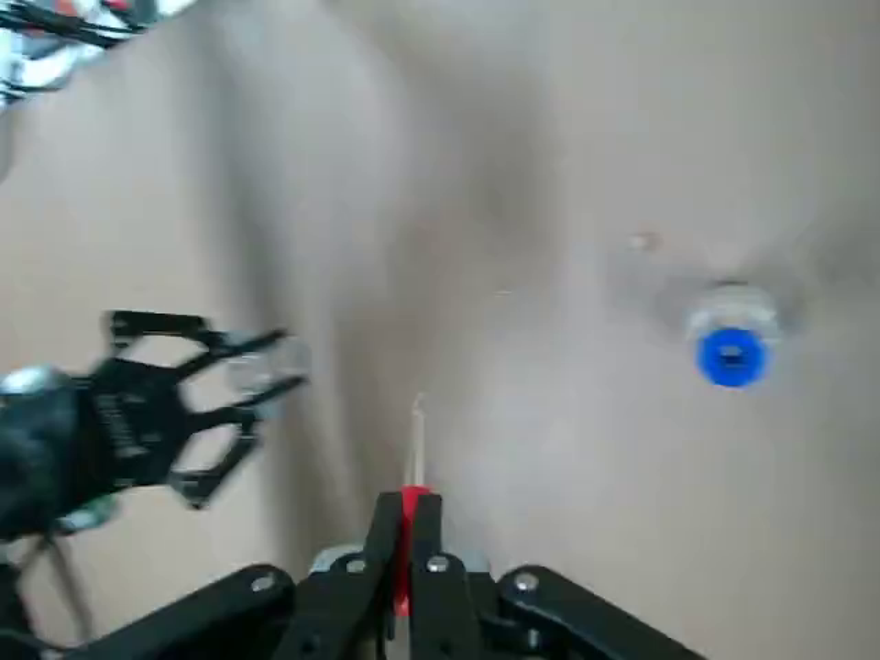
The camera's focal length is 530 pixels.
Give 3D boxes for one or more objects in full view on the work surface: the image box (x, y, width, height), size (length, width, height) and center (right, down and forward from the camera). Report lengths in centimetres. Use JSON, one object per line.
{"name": "bottle with blue top", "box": [686, 283, 96, 105], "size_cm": [5.1, 4.9, 10.8], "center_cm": [19.6, -0.2, 35.0]}

